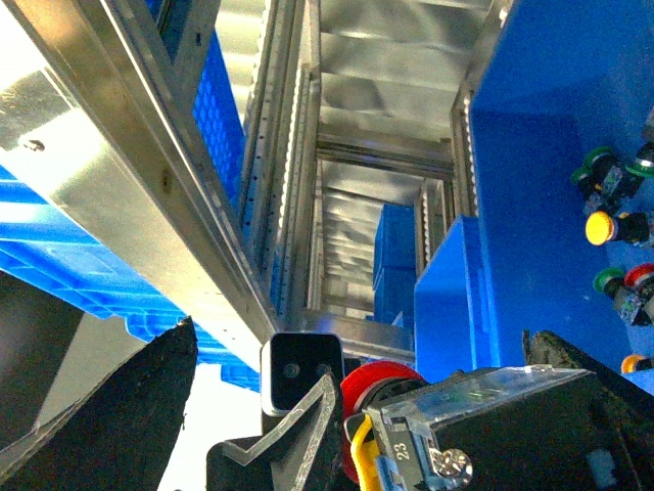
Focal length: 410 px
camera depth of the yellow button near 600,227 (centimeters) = 44.6
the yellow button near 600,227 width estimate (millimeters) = 28
